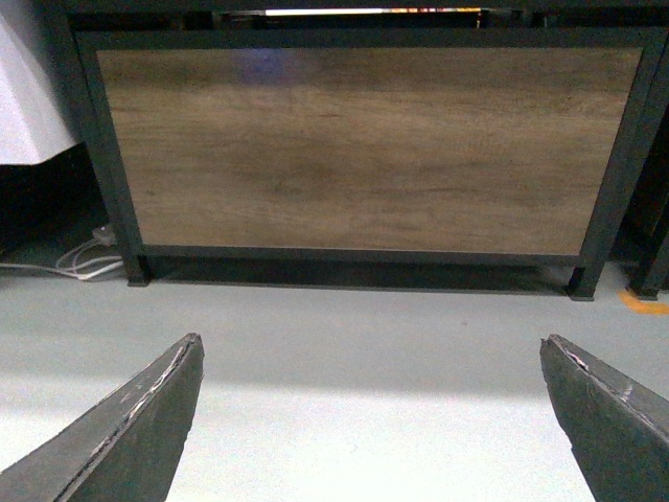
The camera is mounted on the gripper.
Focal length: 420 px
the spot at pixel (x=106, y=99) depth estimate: 0.77 m
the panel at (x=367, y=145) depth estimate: 0.78 m
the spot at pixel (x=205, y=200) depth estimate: 0.86 m
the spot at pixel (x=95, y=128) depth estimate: 0.80 m
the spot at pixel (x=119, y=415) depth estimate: 0.07 m
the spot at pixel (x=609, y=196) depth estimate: 0.80 m
